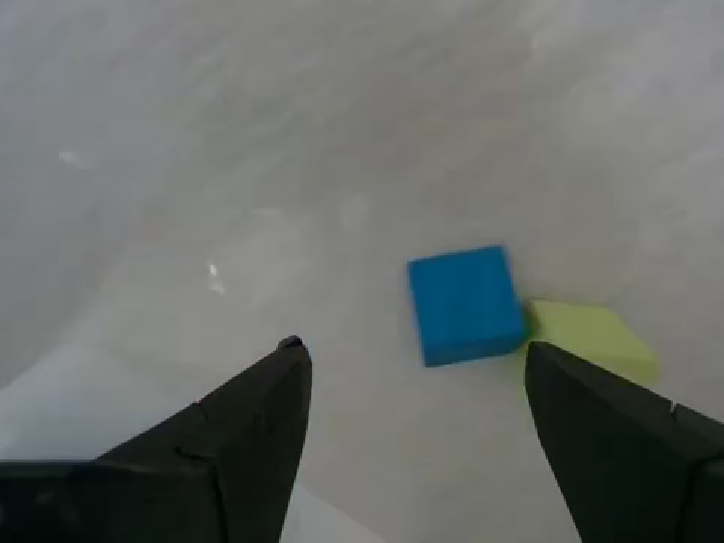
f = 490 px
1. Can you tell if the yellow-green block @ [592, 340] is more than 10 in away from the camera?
Nope
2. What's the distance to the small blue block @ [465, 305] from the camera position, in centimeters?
I'd say 14.0 cm.
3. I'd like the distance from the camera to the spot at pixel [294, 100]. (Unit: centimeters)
About 13.4 cm from the camera.
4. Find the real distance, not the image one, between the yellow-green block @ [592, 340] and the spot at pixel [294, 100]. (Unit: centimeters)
Estimated: 10.8 cm.
